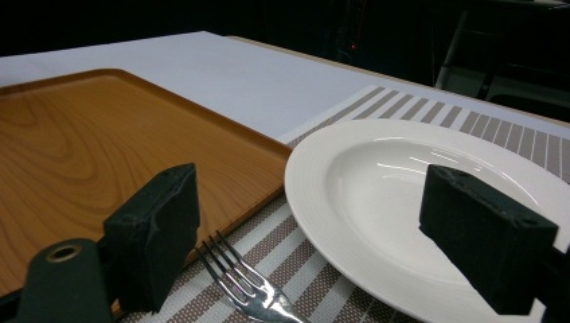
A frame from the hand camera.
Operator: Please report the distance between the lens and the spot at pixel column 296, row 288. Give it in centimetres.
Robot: 17 centimetres or so.
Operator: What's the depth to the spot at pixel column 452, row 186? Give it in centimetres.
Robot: Maybe 8 centimetres.
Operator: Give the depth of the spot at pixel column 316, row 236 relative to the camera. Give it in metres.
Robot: Close to 0.16 metres.
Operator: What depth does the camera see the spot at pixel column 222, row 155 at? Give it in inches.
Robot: 11 inches, roughly.
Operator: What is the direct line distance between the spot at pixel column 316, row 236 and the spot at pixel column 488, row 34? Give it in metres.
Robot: Best guess: 1.84 metres.
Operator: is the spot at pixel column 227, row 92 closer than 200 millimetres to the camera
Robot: no
